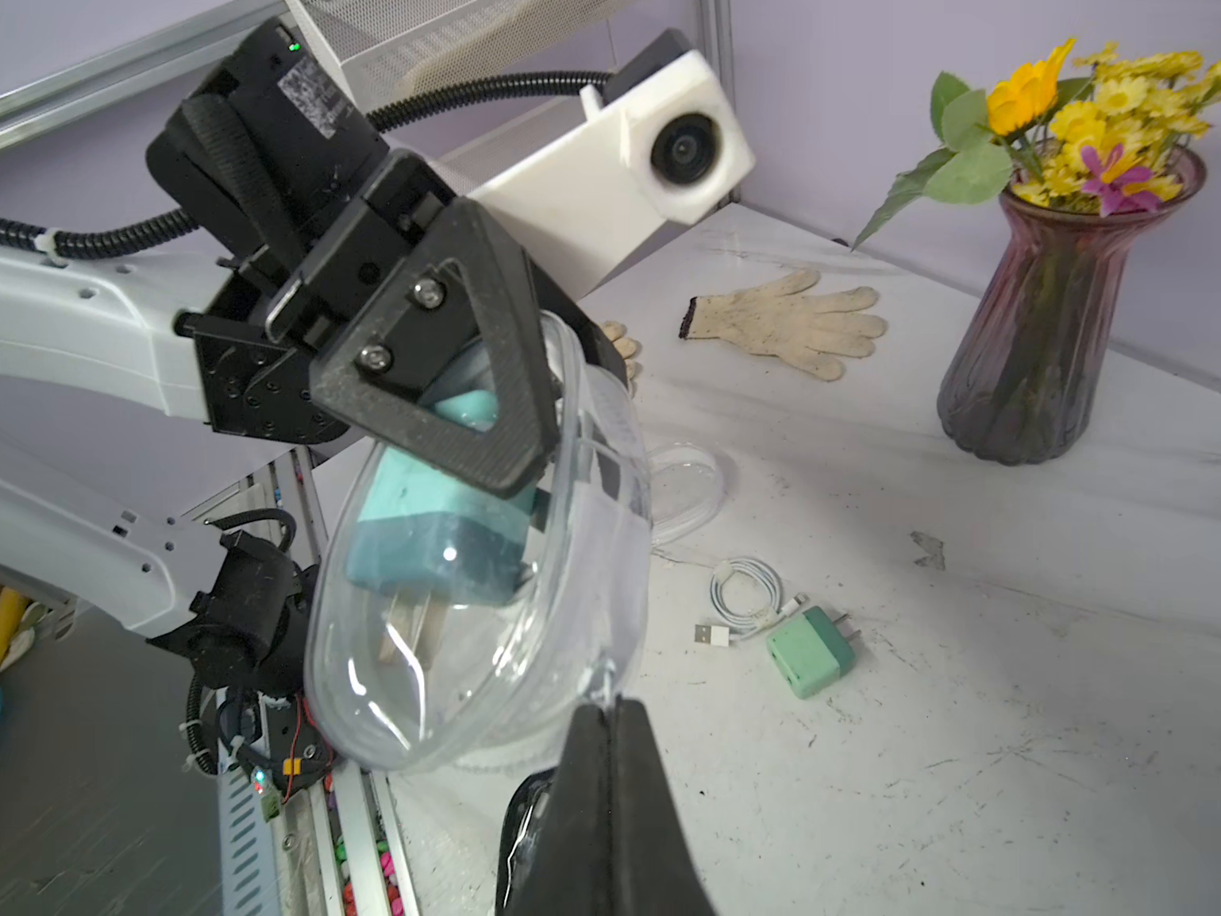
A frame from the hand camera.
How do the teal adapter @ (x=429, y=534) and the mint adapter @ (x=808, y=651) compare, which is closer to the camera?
the teal adapter
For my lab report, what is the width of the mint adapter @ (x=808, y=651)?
about 0.050 m
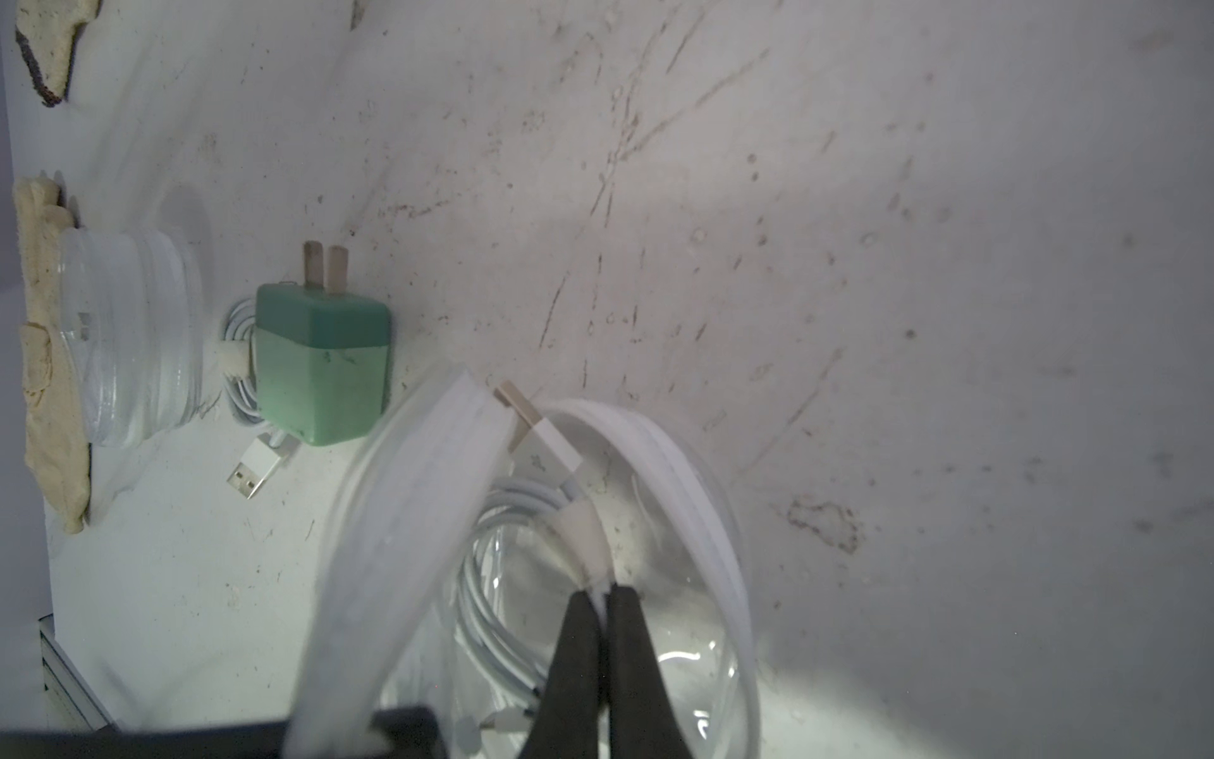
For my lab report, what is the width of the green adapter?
about 0.048 m
